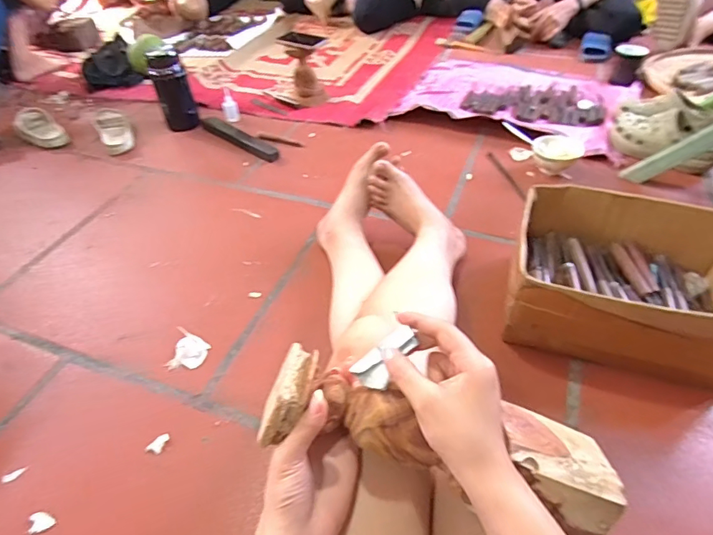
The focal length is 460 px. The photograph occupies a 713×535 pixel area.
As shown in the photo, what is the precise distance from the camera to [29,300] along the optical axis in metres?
0.890

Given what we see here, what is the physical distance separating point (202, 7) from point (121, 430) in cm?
217.5

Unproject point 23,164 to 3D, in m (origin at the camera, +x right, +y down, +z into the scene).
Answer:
(-0.948, -0.292, 1.301)

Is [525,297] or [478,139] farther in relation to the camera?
[478,139]

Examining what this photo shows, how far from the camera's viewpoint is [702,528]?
56.7 centimetres

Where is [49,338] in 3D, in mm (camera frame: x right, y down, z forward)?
(-544, 125, 811)

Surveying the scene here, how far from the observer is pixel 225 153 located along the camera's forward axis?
1248mm

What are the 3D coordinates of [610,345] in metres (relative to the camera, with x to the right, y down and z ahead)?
(0.362, 0.111, 0.650)

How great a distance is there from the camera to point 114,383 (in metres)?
0.724

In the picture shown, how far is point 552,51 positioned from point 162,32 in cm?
169.0

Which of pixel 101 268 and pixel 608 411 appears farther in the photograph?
pixel 101 268

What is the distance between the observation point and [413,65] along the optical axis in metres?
1.660

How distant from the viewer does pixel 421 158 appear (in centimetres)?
118.4

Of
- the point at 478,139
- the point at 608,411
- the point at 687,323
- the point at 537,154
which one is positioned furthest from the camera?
the point at 478,139

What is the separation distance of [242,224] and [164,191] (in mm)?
273

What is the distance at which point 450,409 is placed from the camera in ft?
1.097

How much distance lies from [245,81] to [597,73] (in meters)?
1.247

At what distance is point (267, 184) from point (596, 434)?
0.860 meters

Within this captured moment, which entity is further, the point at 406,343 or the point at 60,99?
the point at 60,99

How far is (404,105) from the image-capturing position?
1.357 metres

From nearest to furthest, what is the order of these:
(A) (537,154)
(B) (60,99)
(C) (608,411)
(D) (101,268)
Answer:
(C) (608,411) → (D) (101,268) → (A) (537,154) → (B) (60,99)

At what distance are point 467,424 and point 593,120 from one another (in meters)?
1.217

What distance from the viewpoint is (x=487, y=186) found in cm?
107.1
